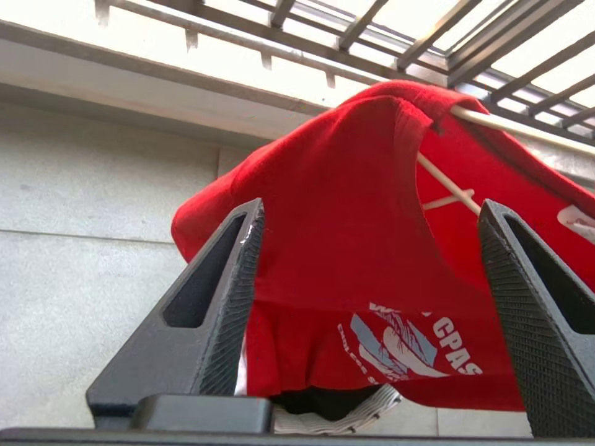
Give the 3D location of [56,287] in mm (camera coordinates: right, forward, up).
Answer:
(-442, 783, -119)

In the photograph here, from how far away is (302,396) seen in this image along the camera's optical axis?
0.61m

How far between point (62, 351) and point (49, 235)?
0.22m

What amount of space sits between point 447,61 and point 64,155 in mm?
819

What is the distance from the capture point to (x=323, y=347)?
517mm

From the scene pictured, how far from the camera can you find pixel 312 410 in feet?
2.00

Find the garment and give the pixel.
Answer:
[341, 216]

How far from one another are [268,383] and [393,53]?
2.168 ft

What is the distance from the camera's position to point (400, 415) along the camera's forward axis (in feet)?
3.29

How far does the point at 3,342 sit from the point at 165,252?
0.30 meters

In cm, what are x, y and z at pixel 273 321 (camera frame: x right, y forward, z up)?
(-3.1, 55.2, -13.3)

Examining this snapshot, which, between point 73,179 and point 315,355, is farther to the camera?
point 73,179

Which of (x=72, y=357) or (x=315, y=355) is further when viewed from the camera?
(x=72, y=357)

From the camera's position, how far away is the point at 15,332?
74.8 centimetres

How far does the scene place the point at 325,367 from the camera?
0.52 m

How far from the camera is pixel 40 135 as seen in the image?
32.85 inches

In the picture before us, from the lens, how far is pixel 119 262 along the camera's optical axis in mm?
829
